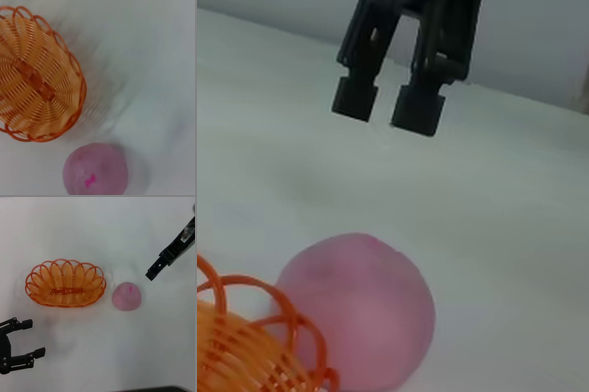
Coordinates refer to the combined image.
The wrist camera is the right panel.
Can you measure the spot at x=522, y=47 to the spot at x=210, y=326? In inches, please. 21.8
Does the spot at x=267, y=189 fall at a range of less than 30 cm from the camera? No.
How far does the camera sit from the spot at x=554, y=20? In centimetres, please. 81.6
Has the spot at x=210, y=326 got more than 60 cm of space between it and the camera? No.
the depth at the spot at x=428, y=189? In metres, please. 0.573
